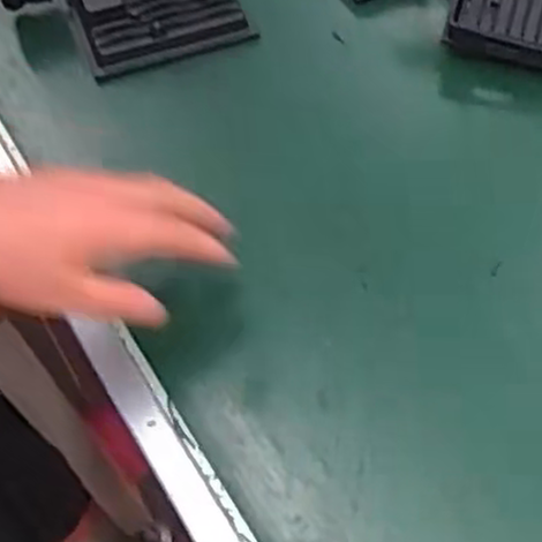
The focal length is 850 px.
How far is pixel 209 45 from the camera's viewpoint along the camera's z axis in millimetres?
676

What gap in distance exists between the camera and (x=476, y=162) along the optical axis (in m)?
0.627

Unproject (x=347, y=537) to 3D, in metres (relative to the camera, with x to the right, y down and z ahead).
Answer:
(0.043, 0.151, 0.472)

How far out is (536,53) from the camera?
62.7 centimetres

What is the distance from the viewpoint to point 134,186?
483 millimetres

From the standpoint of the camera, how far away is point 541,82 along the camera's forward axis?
63.8 cm

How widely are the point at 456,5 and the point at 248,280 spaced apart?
268mm

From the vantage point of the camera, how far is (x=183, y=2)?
0.671m

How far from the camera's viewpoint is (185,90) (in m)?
0.662

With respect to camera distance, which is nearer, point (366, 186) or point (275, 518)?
point (275, 518)

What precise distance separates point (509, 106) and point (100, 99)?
0.309m

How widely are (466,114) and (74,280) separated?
344mm

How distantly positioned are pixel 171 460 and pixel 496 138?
338mm

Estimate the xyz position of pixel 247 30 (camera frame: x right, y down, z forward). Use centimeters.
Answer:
(-1.7, -18.6, 67.6)

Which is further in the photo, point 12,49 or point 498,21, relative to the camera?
point 12,49

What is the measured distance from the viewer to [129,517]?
1072 mm

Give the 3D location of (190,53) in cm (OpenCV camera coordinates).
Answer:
(-6.0, -16.6, 67.4)

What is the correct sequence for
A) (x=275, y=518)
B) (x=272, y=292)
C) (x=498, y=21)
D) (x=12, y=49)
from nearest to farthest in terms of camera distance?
(x=275, y=518)
(x=272, y=292)
(x=498, y=21)
(x=12, y=49)

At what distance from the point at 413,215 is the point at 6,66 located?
1.112 feet

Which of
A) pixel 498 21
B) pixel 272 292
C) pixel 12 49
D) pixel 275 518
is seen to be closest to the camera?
pixel 275 518

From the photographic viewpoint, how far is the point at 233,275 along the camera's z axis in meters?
0.576

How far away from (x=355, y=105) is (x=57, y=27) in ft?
0.801
